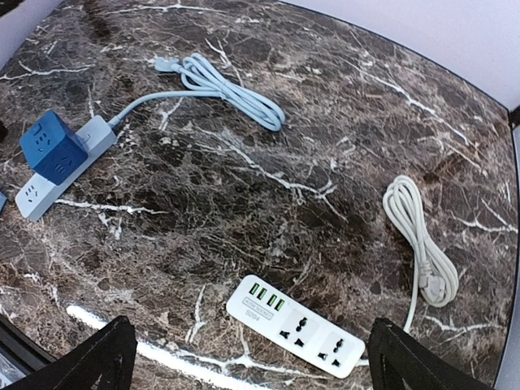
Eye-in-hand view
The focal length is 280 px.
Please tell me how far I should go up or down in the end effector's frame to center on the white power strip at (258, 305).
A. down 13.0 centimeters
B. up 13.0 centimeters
A. down 13.0 centimeters
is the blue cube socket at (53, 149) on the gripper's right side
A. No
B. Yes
A. No
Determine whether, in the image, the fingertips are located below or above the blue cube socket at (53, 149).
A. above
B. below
B. below
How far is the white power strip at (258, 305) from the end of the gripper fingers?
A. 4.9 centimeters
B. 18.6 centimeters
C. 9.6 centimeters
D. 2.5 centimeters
B. 18.6 centimeters
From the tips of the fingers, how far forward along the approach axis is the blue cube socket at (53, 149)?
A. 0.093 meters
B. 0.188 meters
B. 0.188 meters
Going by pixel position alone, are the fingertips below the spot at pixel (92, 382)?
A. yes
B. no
B. no
